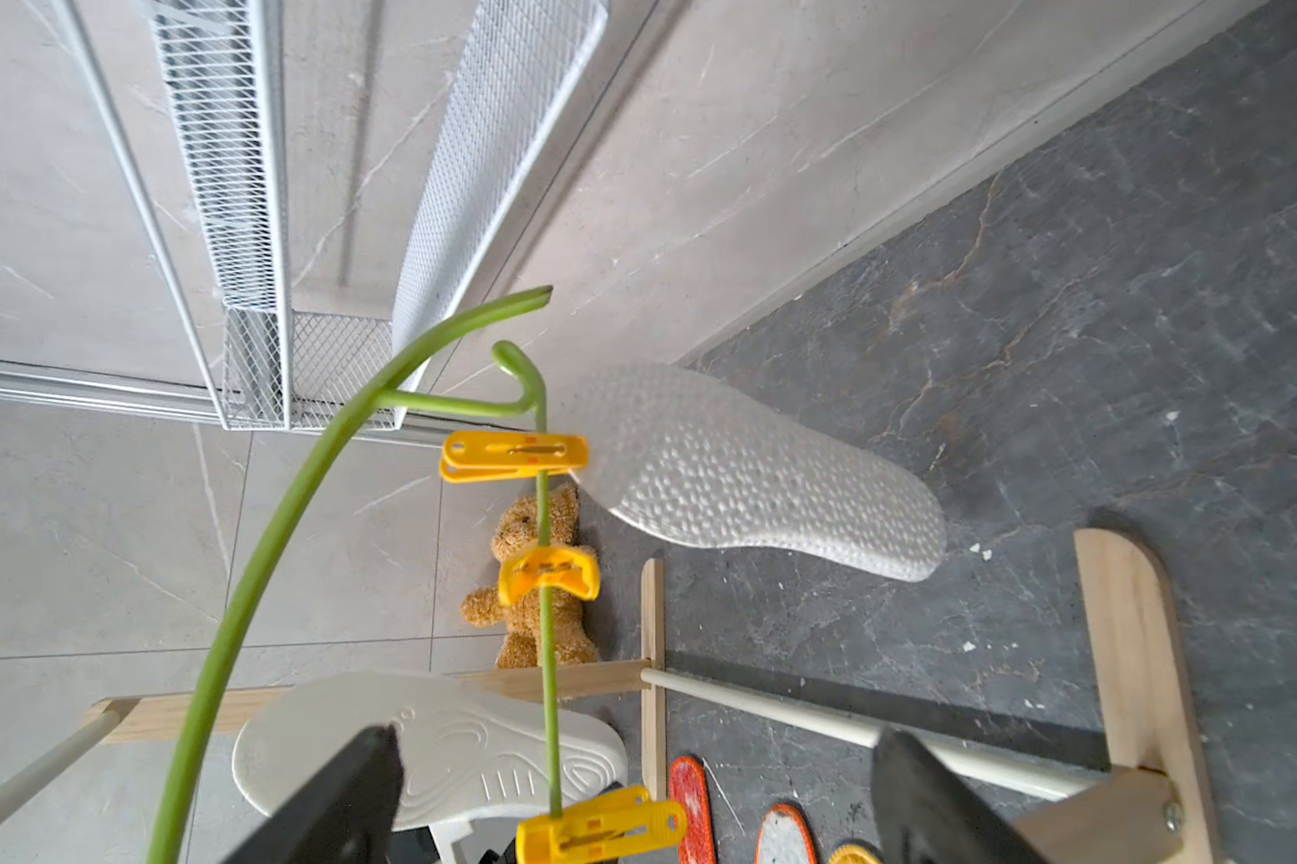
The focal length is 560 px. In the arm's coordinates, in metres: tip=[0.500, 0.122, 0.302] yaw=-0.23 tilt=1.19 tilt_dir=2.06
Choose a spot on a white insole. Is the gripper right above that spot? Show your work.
White insole: pixel (434, 750)
Spot straight below the gripper: (1231, 687)
Offset right in the image ≈ -0.267 m
Offset up in the image ≈ -0.043 m
Image right, in the arm's axes = (cos(yaw), sin(yaw)) = (cos(-0.23), sin(-0.23)) = (0.974, -0.228)
Image up, in the arm's axes = (-sin(yaw), cos(yaw)) = (0.228, 0.974)
Move = offset right × image right + offset up × image up = -0.267 × (0.974, -0.228) + (-0.043) × (0.228, 0.974) = (-0.270, 0.019) m
Target = tip + move = (0.500, 0.122) + (-0.270, 0.019) = (0.230, 0.141) m
Length of the move = √((-0.270)² + 0.019²) = 0.271 m
Lined up (within 0.02 m)? 0.271 ≥ 0.02, so no
